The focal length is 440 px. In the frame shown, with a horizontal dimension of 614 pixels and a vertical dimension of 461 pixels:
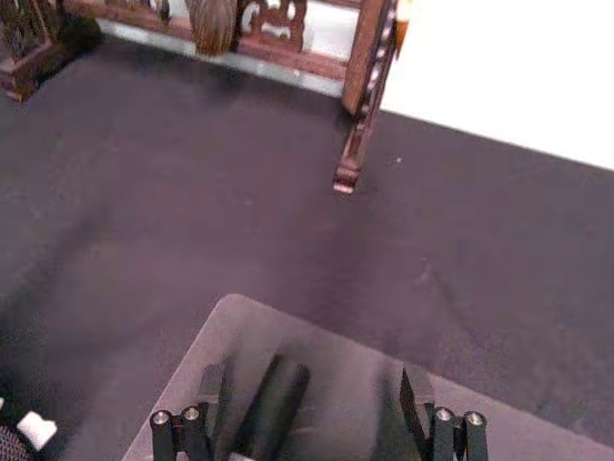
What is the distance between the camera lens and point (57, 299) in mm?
223

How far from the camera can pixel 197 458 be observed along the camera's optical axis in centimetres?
12.3

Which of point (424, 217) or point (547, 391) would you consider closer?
point (547, 391)

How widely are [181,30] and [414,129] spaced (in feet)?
0.593

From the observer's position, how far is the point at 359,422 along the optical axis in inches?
7.80

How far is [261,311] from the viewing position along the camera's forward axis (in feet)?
0.752

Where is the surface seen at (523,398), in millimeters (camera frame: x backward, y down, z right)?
(-215, 82, 106)

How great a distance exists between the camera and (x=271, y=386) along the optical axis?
0.193 m

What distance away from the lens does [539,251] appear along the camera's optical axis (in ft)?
0.896

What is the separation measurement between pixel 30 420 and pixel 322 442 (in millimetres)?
129

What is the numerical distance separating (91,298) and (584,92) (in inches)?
12.95

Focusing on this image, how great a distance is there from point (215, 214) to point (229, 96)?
121mm

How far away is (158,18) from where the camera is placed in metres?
0.286

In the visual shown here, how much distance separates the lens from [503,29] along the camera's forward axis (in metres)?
0.281

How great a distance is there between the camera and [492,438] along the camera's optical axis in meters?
0.200

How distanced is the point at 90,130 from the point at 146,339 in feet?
0.562

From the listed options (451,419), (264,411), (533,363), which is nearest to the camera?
(451,419)

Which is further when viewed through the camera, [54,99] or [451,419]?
[54,99]

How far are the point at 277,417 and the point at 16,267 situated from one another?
165mm

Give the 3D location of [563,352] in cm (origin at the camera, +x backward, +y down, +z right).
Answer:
(-23.2, 6.5, 13.5)

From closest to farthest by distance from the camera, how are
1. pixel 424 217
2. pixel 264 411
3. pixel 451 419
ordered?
pixel 451 419
pixel 264 411
pixel 424 217

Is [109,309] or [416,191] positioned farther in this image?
[416,191]

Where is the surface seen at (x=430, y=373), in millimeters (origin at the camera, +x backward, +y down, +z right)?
(-217, 71, 61)
